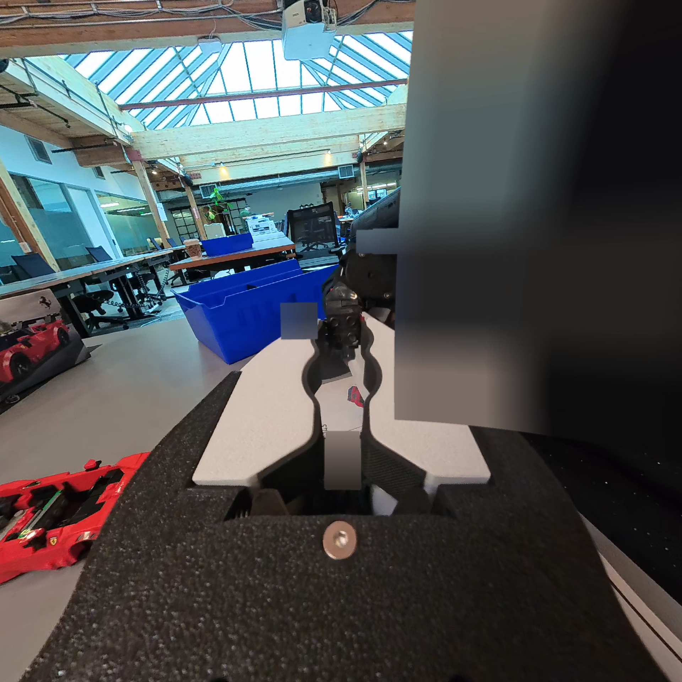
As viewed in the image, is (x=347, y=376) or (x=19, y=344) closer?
(x=347, y=376)

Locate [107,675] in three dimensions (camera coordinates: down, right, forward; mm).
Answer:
(44, -30, 37)

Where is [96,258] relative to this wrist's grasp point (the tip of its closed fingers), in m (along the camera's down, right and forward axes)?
(-1.178, -3.503, 3.949)

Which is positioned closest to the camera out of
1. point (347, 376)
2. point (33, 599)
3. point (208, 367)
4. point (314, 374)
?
point (314, 374)

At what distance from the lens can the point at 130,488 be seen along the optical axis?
0.203ft

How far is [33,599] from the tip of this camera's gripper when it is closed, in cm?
24.6

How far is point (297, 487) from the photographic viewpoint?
0.074 metres

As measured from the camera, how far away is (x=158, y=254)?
4.124m

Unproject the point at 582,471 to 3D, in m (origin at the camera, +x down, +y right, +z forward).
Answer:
(0.106, 0.196, 0.232)

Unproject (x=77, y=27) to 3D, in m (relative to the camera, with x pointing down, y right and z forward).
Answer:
(-3.181, -2.670, 2.900)

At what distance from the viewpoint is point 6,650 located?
148 millimetres

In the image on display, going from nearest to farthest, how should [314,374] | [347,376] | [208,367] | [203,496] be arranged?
[203,496], [314,374], [347,376], [208,367]

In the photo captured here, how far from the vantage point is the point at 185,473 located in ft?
0.213

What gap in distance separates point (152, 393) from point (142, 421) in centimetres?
6.9

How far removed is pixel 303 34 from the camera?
2.921 metres

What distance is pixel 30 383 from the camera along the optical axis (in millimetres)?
473

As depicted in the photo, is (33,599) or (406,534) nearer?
(406,534)

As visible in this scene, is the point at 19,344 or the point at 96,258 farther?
the point at 96,258

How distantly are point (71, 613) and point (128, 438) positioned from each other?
0.322 metres

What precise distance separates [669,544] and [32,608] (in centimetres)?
39.0

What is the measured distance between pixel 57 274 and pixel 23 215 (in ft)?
4.535

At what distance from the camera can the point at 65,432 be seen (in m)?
0.333

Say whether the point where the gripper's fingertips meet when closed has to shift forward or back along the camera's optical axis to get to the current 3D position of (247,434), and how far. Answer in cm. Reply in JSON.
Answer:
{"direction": "back", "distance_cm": 7.1}

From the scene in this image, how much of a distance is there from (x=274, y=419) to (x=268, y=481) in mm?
17

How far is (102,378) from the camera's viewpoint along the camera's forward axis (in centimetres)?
47.0

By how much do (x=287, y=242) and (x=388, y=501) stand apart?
2008 mm

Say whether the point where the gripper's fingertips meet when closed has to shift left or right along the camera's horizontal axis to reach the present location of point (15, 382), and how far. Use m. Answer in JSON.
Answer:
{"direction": "left", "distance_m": 0.516}
